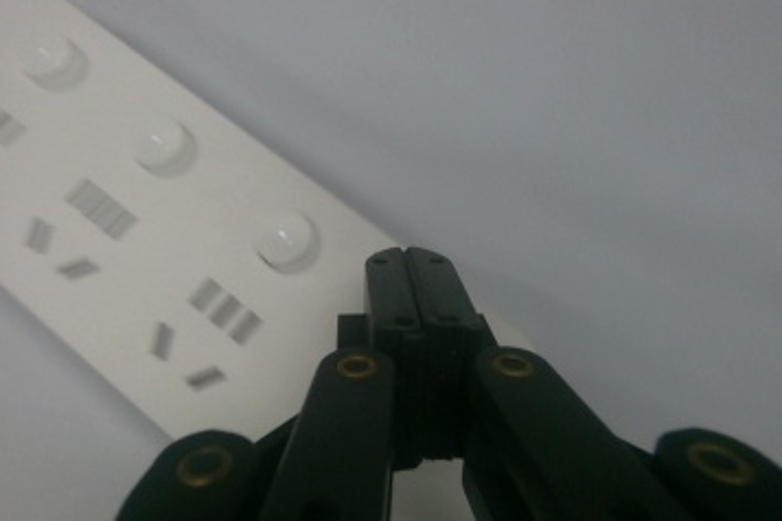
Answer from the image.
Does the right half of the photo contain more or less of the power strip than the left half?
A) less
B) more

A) less

Which way should the wrist camera pan, left or right, to push the power strip out of the image soonest?
A) right
B) left

A) right

